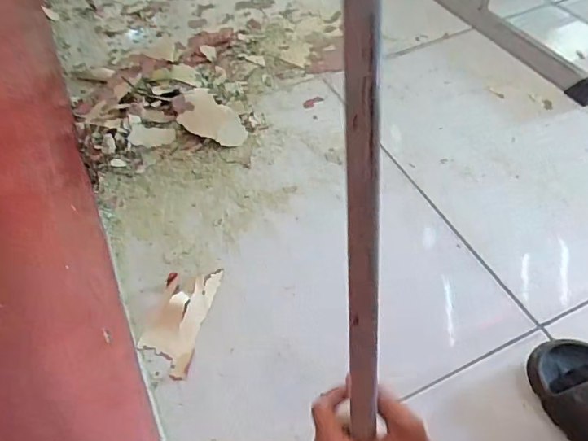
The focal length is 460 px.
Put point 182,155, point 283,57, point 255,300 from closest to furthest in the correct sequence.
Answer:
point 255,300 < point 182,155 < point 283,57

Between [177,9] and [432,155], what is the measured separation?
2.436 feet

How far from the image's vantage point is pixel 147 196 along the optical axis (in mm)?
746

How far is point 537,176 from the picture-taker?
73.8 centimetres

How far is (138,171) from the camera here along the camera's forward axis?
2.526 ft

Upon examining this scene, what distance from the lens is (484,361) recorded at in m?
0.55

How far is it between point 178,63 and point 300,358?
66.7 cm

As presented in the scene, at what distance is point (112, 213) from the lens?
72.3 centimetres

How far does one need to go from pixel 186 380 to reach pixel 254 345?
0.301 ft

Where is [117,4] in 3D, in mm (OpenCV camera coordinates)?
(-440, -539, 1154)

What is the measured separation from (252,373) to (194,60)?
677mm

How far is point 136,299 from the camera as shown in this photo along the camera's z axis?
63.2 cm

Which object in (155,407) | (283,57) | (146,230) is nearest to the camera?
(155,407)

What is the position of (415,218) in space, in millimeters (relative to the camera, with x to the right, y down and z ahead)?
(189, -3, 718)

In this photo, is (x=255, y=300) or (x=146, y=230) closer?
(x=255, y=300)

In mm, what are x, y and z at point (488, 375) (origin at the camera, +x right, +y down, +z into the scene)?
(229, 183, 546)

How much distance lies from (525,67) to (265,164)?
1.812 feet

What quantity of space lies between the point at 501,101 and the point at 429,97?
0.419 ft

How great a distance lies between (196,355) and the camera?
1.886ft

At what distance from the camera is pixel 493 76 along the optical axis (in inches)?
35.20

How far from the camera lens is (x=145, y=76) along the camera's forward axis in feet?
2.94

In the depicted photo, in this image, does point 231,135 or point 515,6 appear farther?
point 515,6

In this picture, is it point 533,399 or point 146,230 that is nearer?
point 533,399
